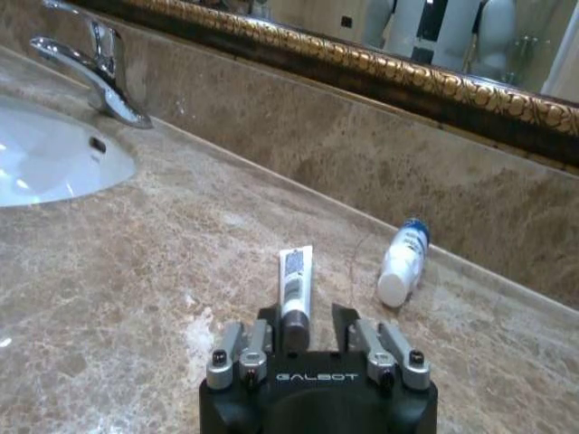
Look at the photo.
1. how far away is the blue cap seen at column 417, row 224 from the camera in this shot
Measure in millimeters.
Approximately 364mm
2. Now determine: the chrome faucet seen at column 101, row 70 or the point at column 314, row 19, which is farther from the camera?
The point at column 314, row 19
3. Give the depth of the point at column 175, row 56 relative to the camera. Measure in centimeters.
Approximately 56.8cm
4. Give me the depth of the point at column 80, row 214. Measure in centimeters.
Approximately 28.0cm
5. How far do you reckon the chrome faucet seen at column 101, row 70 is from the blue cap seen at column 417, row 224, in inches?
Approximately 21.7in
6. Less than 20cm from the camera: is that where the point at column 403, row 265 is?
Nope
